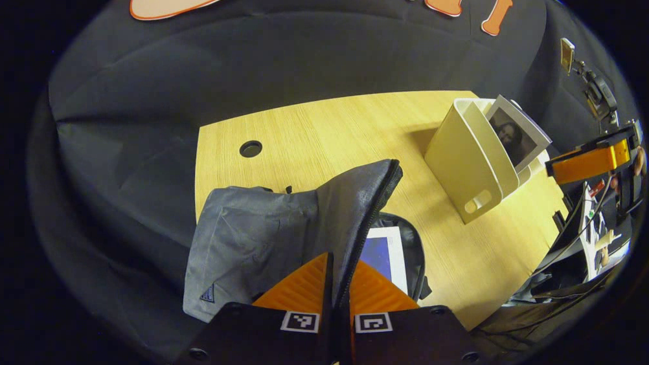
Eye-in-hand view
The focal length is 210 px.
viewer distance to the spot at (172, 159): 53.6 cm
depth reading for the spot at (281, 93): 51.3 cm
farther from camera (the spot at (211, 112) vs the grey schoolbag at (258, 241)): the spot at (211, 112)
